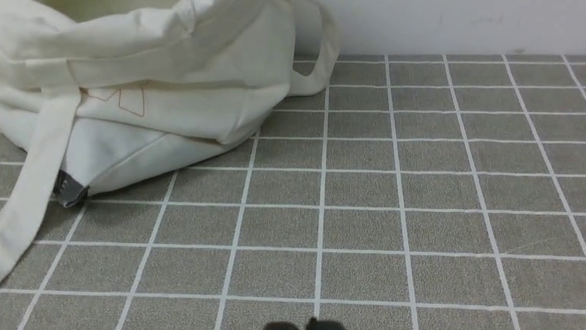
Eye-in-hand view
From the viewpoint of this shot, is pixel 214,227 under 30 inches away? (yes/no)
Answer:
yes
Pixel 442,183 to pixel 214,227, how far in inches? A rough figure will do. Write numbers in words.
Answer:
six inches
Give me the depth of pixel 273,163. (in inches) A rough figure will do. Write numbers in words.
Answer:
eighteen inches
